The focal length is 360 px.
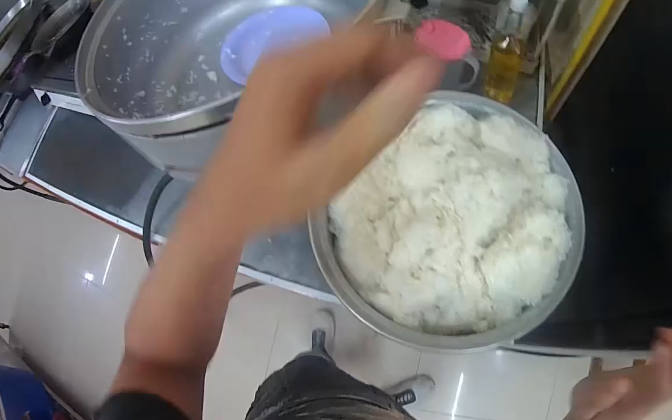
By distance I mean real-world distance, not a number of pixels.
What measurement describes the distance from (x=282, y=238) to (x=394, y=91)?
1.858ft

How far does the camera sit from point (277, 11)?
0.637m

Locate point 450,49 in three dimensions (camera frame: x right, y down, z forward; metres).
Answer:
(0.207, -0.307, 0.616)

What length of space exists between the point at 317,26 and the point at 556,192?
509 mm

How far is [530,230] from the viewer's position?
0.373 m

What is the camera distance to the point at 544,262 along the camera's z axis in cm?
35.3

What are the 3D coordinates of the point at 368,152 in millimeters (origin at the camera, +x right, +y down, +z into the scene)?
(13, -23, 143)

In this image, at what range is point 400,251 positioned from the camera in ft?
1.338

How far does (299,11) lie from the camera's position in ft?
2.056

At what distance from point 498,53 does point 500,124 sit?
285 mm

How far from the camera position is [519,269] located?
36.9 centimetres

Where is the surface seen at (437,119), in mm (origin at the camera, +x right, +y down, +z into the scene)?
(129, -119, 447)

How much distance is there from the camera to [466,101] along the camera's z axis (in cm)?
48.2

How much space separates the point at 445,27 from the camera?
0.607 m

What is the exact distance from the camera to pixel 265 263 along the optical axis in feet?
2.215

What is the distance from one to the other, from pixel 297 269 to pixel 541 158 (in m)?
0.474

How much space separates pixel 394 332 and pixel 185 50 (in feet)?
2.099
